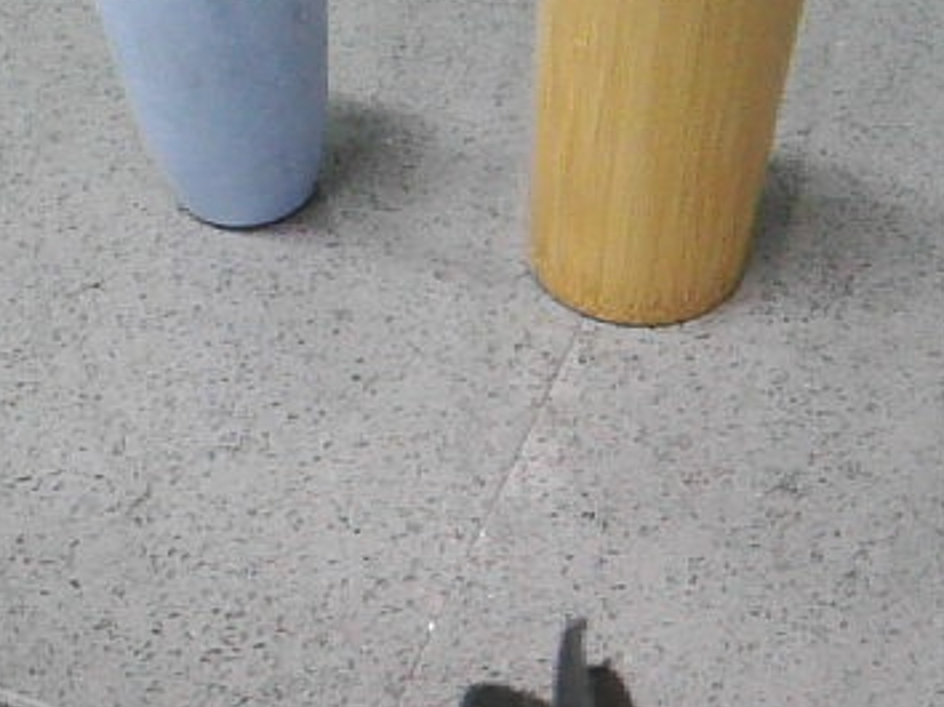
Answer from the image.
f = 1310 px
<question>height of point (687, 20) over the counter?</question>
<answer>approx. 120mm</answer>
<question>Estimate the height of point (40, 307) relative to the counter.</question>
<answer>approx. 0mm</answer>
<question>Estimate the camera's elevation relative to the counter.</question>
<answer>approx. 317mm</answer>
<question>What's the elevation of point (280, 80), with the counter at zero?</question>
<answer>approx. 67mm</answer>
